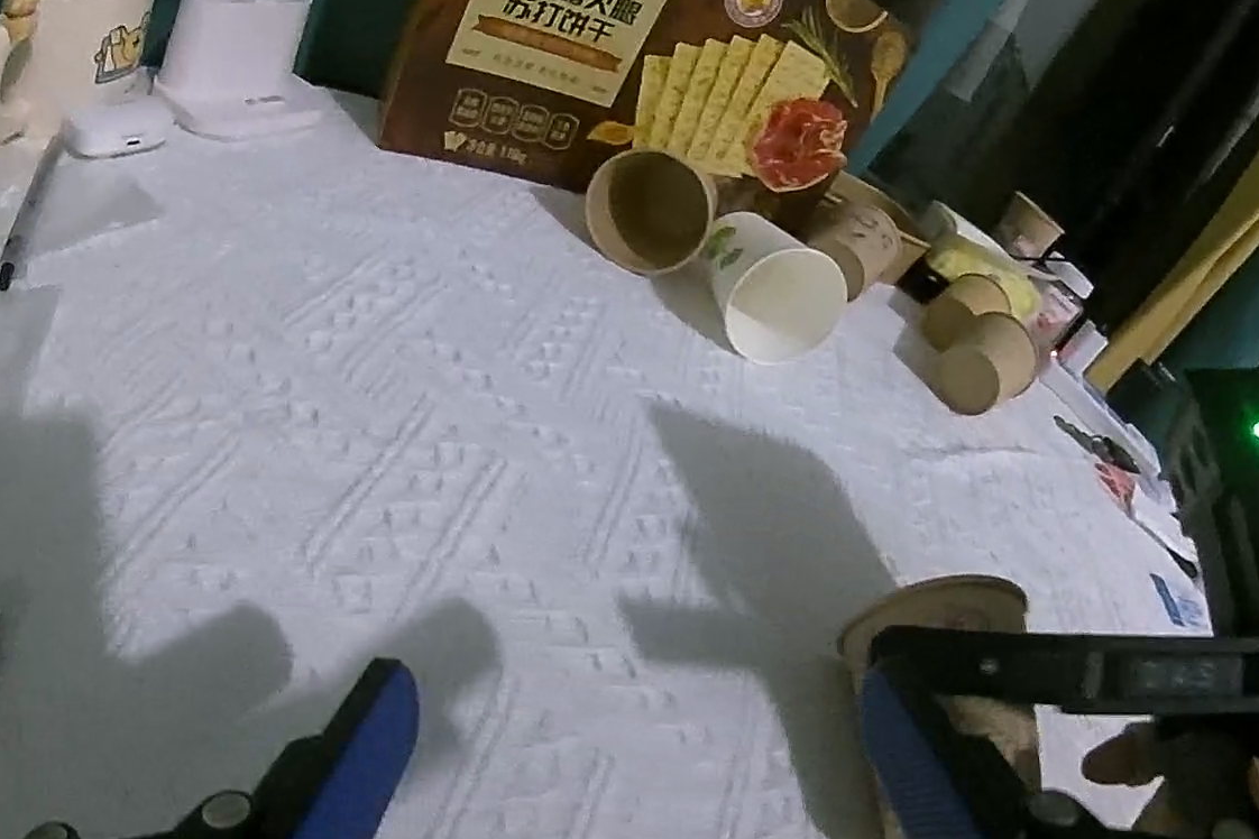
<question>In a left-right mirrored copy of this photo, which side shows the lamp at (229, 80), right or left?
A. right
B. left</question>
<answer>A</answer>
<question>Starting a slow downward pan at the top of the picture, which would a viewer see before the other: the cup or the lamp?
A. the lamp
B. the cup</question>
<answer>A</answer>
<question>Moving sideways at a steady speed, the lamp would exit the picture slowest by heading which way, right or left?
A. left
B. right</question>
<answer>B</answer>
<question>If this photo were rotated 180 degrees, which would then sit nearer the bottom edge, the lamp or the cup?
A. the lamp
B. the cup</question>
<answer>A</answer>
